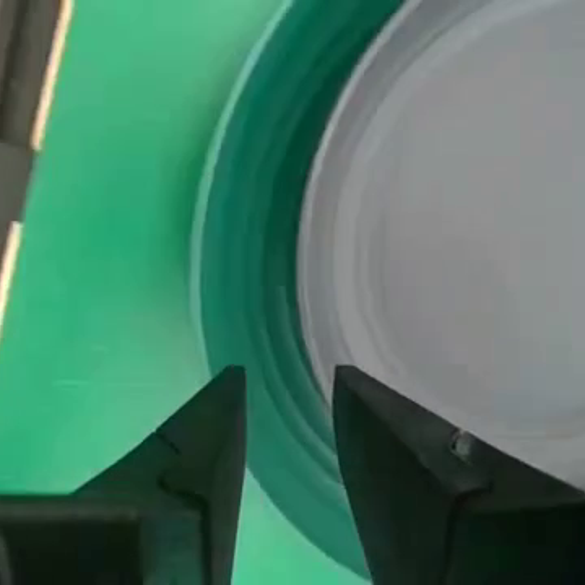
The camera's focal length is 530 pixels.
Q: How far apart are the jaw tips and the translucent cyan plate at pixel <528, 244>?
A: My estimate: 113 millimeters.
